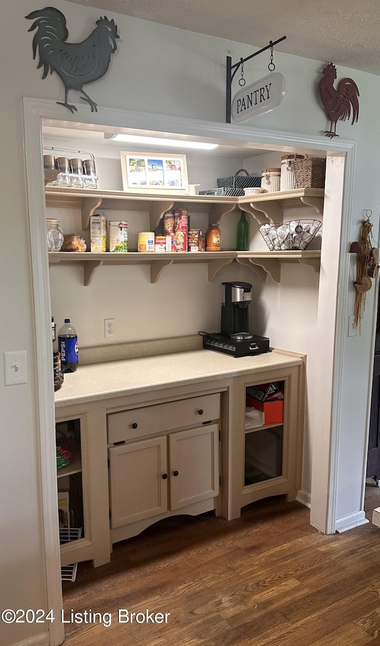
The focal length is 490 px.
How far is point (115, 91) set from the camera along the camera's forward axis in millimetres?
1793

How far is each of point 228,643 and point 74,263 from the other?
195 cm

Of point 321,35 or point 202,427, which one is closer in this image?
point 321,35

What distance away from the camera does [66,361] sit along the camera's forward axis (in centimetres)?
266

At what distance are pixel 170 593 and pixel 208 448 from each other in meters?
0.75

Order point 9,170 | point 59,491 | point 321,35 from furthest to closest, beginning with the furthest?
point 59,491 > point 321,35 > point 9,170

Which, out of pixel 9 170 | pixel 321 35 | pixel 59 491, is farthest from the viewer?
pixel 59 491

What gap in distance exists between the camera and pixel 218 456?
277 cm

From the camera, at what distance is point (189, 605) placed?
2.14m

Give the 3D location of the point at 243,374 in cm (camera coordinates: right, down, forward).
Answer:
(29, 28, 272)

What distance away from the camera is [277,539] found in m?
2.64

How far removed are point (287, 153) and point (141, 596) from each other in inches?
98.7

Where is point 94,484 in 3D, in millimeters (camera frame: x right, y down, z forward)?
(-456, 765, 2338)

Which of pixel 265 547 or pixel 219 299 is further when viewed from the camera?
pixel 219 299

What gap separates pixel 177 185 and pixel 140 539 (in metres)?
1.98

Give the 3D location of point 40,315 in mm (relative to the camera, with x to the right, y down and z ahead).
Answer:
(-536, -26, 1763)

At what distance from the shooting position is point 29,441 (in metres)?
1.81

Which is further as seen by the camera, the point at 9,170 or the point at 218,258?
the point at 218,258

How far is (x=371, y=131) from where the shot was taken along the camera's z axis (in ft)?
8.18

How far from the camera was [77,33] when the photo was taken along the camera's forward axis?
66.7 inches

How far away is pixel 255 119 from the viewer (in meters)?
2.10

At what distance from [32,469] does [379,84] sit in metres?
2.41

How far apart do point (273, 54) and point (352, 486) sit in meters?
2.25
